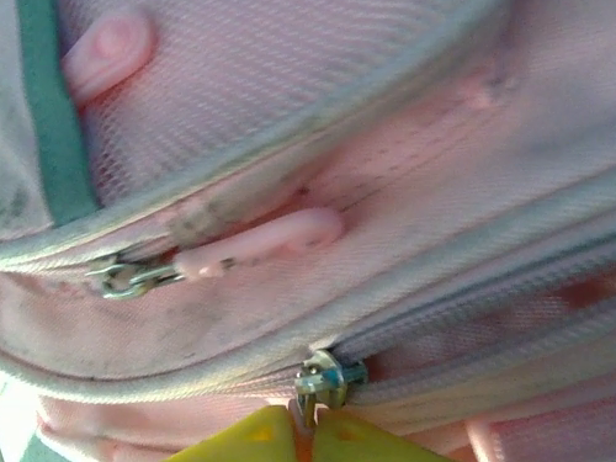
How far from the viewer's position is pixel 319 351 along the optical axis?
0.09 m

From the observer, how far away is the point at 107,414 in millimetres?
120

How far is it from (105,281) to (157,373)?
2.1 centimetres

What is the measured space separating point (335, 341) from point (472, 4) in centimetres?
6.1

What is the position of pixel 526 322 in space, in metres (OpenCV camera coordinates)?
(0.039, 0.016, 0.085)

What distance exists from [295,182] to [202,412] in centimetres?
5.8

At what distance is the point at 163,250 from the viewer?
9.0 cm

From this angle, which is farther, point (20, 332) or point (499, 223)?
point (20, 332)

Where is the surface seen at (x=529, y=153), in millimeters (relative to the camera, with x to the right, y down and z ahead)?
(36, -13, 80)

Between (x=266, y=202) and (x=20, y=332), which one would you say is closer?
(x=266, y=202)

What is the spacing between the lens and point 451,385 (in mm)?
87

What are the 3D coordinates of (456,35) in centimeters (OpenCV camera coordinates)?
(2.3, -3.1, 7.8)

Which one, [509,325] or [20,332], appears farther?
[20,332]

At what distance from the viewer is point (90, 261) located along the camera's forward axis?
0.303 feet

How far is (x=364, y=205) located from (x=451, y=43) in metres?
0.03

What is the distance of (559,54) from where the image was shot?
0.08 m

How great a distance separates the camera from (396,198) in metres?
0.09

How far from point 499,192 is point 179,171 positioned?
53 millimetres

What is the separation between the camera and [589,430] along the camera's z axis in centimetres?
8.3

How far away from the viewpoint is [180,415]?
4.36 inches

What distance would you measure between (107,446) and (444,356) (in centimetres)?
9.2
